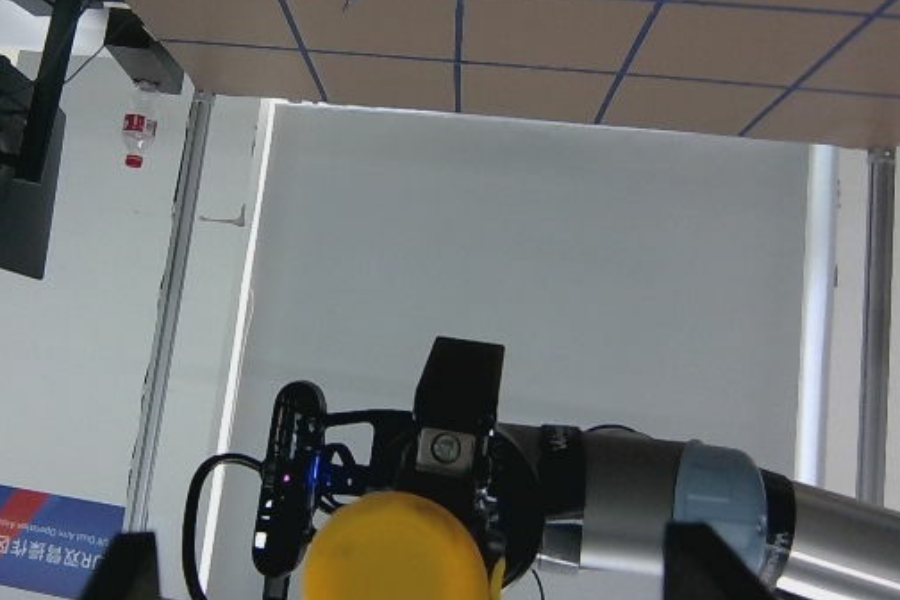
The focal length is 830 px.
Input: Checking: how far is the cap @ [397, 575] from my camera right now?
Output: 267 mm
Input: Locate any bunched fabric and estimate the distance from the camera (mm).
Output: not found
